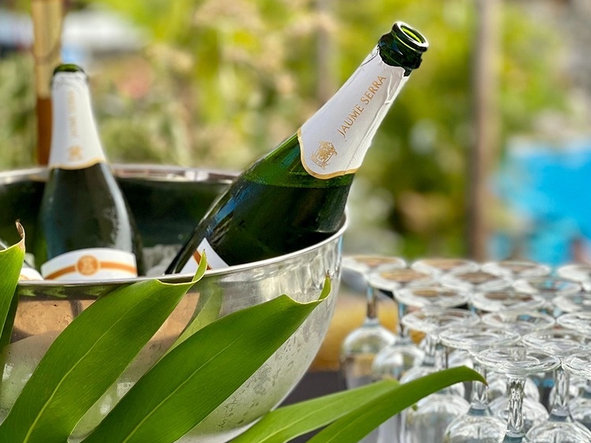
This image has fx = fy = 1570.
Operator: Give me the range from the camera to the bottle neck at (350,119).
Robot: about 1.152 m
